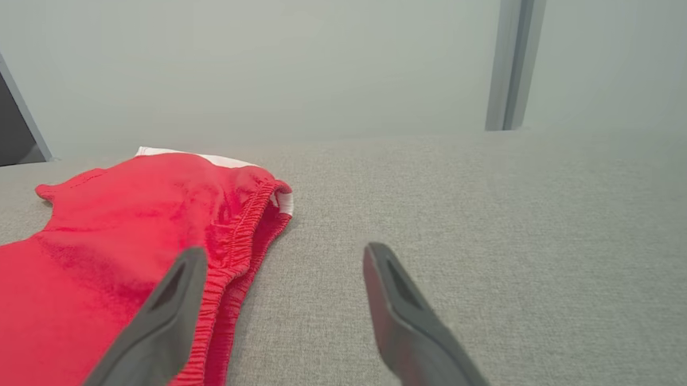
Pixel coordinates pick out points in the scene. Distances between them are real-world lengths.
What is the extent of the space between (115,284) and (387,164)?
27.0 centimetres

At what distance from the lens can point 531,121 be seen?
29.08 inches

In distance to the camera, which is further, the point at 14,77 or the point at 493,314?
the point at 14,77

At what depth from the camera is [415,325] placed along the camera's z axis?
8.2cm

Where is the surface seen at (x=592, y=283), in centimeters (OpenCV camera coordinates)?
(15.0, 5.5, 26.5)

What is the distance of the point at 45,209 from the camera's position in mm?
361

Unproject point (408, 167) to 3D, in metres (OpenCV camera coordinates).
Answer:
(0.061, -0.025, 0.397)

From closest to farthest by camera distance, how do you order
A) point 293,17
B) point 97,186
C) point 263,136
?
point 97,186
point 293,17
point 263,136

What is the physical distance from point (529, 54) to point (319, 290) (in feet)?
1.966

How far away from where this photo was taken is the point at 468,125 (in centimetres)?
74.7

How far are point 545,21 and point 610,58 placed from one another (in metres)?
0.122

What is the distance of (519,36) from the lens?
0.670 meters

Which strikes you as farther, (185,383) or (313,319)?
(313,319)

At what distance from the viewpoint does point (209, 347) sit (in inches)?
7.96

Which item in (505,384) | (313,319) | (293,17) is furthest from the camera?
(293,17)

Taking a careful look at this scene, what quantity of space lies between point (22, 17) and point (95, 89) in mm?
172

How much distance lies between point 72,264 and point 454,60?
2.086 ft

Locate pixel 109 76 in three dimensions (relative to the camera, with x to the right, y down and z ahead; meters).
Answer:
(-0.443, -0.224, 0.682)

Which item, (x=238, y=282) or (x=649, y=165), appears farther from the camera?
(x=649, y=165)

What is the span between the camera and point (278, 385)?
0.674ft

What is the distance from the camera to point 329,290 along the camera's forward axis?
0.847 feet

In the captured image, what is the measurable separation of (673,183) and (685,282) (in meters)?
0.131

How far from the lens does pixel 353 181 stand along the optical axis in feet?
1.233
